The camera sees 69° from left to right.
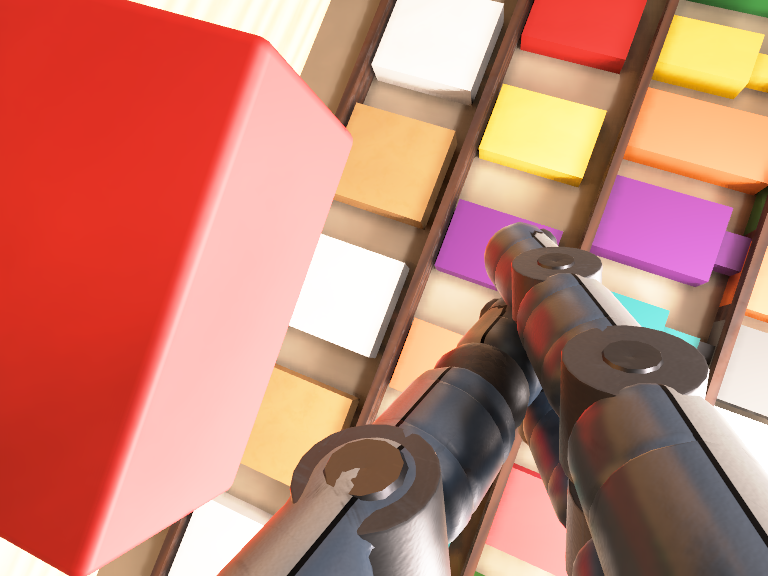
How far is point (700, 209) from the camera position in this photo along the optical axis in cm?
186.1

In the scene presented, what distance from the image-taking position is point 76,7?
184mm

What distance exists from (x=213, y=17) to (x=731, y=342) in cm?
176.0

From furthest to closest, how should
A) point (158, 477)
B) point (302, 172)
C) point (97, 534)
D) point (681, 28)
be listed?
1. point (681, 28)
2. point (302, 172)
3. point (158, 477)
4. point (97, 534)

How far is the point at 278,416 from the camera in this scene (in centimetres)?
202.3

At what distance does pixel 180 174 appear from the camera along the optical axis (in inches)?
6.80

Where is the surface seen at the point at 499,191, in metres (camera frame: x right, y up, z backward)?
(0.434, 0.363, -2.116)

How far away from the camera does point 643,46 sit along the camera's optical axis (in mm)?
2096

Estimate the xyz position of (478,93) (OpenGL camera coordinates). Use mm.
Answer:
(367, 756, -2188)

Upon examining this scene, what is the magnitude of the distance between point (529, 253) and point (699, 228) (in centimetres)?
202.4

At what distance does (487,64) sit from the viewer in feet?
7.203

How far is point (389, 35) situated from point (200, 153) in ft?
7.211

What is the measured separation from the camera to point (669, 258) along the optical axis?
1.856m

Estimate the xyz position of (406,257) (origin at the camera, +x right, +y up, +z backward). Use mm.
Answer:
(86, 116, -2145)

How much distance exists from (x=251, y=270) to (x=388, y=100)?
2.176 meters

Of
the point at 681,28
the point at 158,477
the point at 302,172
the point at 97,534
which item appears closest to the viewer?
the point at 97,534

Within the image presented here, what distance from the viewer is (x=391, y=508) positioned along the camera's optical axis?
68 millimetres

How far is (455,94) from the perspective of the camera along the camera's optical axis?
2139 mm

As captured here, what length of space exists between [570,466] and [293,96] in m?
0.163

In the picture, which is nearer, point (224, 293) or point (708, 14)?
point (224, 293)

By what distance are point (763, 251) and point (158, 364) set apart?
2.050 meters

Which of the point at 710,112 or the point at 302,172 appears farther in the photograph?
the point at 710,112

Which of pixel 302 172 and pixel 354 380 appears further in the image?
pixel 354 380
